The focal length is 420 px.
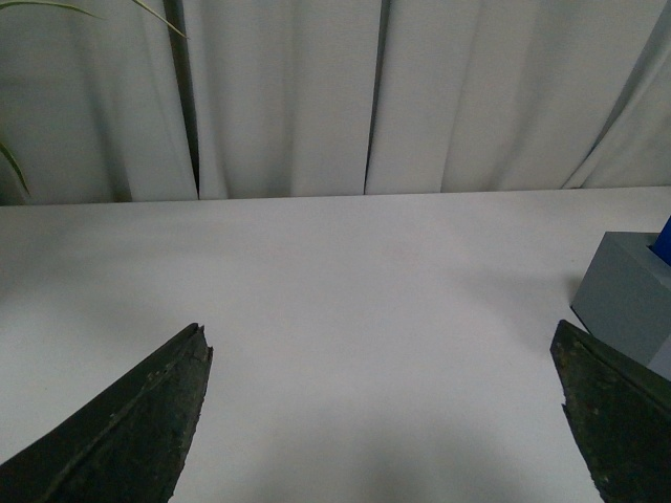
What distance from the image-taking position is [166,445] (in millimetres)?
81

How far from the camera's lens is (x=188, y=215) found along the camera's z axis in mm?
512

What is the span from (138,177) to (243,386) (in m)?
0.330

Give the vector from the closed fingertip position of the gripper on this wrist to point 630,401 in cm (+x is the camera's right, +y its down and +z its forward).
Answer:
(4.2, 0.7, -2.8)

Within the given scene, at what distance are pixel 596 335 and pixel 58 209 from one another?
0.598 metres

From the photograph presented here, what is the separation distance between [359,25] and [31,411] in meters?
0.434

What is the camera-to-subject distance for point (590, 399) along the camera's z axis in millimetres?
83

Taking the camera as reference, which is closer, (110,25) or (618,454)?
(618,454)

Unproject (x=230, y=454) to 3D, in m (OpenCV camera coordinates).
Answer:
(-0.066, 0.124, 0.263)

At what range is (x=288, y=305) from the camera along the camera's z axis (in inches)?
15.05

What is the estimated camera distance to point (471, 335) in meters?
0.356

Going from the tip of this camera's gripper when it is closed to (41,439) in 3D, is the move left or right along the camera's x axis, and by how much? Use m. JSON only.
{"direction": "left", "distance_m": 0.055}

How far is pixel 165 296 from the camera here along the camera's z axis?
0.388 metres

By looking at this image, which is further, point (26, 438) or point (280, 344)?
point (280, 344)

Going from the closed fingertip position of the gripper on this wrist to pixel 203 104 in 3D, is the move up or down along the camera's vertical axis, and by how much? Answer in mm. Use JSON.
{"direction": "up", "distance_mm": 187}

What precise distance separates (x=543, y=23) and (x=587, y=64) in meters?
0.075

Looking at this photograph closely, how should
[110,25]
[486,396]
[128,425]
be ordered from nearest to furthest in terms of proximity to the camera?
1. [128,425]
2. [486,396]
3. [110,25]

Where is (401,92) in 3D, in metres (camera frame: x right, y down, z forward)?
(0.075, -0.187, 0.474)

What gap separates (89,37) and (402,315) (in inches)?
16.06

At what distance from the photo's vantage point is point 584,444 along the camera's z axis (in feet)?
0.279

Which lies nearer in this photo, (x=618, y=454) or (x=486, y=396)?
(x=618, y=454)

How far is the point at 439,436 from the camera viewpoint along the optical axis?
27.7cm

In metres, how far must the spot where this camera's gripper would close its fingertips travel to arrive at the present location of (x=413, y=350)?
0.252

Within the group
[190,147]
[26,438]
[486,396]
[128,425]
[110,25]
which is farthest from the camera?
[190,147]

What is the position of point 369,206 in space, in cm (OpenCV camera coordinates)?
(4.5, -6.6, 54.3)

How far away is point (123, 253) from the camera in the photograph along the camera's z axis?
0.442 m

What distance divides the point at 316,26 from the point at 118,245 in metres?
0.311
